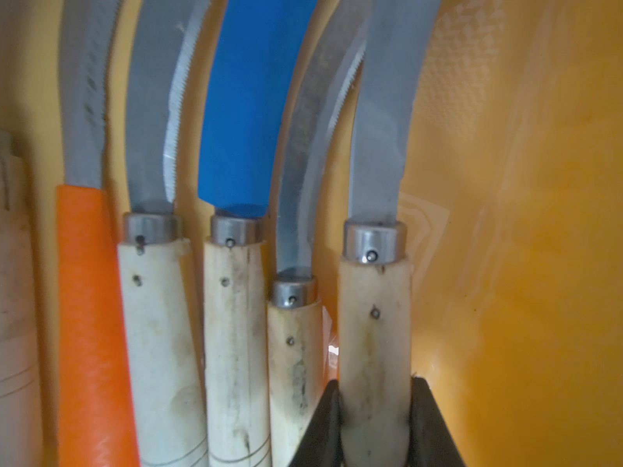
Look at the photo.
1. If the aim is to nudge the pale wooden sickle handle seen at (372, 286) so it ends up nearer the blue blade, should the gripper contact the pale wooden sickle handle on its right or left side from the camera's perspective?
A) right B) left
A)
2. Drawing a vertical line through the blue blade, how many of the orange-handled sickle seen at (97, 441) and the blue blade lie strictly to its left in the picture: none or one?
A) one B) none
A)
3. If x runs from the photo's left edge rightward, is the pale wooden sickle handle's x minus the orange-handled sickle seen at (97, 441)'s x negative?
A) yes B) no
B)
